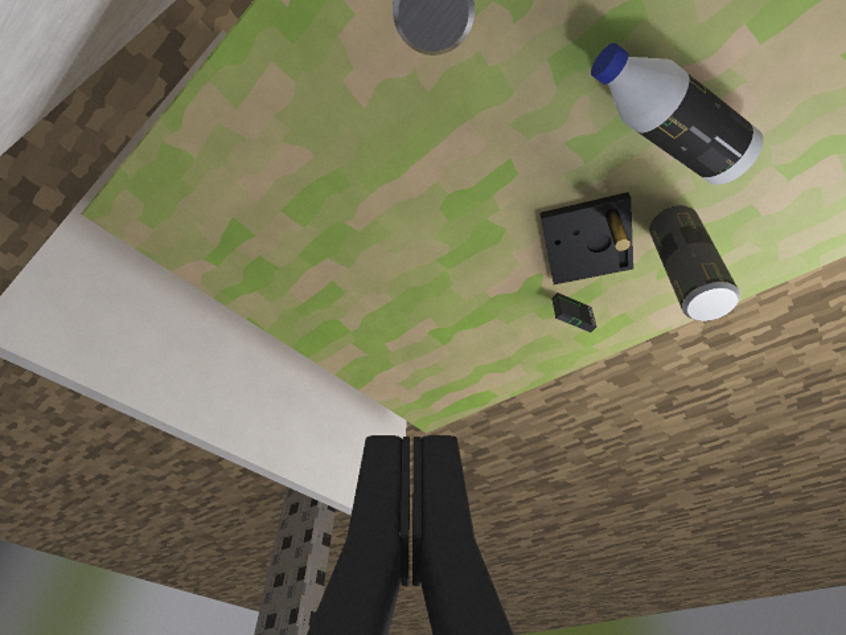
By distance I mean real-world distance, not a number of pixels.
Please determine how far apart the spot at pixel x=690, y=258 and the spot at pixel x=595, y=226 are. 11.1 centimetres
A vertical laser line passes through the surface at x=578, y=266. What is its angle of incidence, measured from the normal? 0 deg
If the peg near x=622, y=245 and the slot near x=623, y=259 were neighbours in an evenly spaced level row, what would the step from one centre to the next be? 7.2 centimetres
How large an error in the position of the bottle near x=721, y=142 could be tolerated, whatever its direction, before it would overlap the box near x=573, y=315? 22.0 centimetres
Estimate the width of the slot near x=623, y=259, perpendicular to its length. 1.1 centimetres
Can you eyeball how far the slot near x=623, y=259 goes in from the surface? 0.7 centimetres
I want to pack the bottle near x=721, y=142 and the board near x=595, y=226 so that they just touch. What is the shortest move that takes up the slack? 6.4 centimetres
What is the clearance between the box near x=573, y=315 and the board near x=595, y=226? 2.5 centimetres
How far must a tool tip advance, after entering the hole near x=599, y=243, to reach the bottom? 0.5 centimetres
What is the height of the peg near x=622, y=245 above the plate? 5.5 centimetres
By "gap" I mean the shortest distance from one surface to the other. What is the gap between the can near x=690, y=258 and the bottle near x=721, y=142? 5.0 centimetres
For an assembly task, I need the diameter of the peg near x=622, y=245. 1.5 centimetres
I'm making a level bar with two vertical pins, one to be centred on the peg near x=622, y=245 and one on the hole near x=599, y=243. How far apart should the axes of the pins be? 4.2 centimetres
